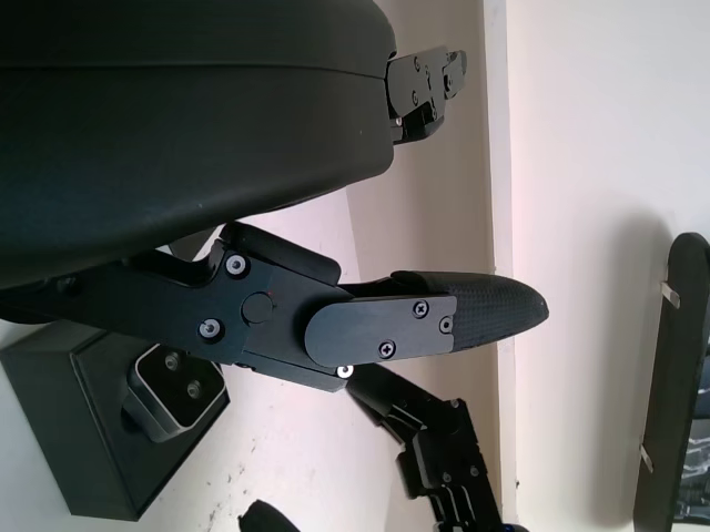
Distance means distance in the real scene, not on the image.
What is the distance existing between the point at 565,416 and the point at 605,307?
176mm

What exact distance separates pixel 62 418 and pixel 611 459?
727 millimetres

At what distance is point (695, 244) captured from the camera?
0.48 metres

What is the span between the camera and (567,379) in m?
0.59

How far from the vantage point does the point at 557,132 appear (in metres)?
0.48

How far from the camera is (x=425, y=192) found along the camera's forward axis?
0.53m

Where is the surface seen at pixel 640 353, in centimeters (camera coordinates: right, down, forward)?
(37.9, 12.0, 57.1)

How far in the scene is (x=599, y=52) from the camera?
44.7 cm

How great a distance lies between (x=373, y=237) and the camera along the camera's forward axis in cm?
57.6

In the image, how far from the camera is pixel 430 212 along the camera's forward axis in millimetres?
536

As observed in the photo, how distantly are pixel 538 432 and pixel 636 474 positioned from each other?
172 millimetres

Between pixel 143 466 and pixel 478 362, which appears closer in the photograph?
pixel 143 466

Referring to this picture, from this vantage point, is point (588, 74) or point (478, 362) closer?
point (588, 74)

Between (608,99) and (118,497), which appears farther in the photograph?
(608,99)

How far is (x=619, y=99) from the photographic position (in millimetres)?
462

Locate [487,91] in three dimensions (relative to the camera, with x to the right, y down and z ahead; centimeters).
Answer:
(12.9, -16.6, 41.9)

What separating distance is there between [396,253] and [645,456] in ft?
1.53

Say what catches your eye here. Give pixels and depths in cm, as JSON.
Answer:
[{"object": "box", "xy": [67, 444], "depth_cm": 15.9}]
